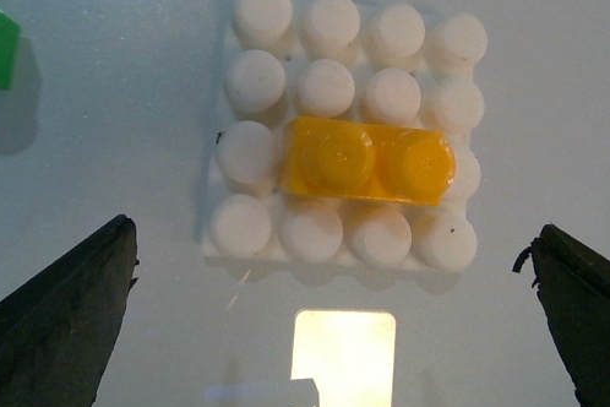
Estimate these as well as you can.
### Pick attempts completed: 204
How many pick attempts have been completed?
204 pick attempts

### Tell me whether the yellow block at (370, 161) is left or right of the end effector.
right

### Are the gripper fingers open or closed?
The gripper fingers are open, with a wide gap between them.

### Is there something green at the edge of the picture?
Yes, part of a green object shows at the upper left edge.

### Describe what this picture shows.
A small orange-yellow toy brick sits on a white studded brick on a pale surface, with dark gripper fingers at both sides and part of a green object at the upper left.

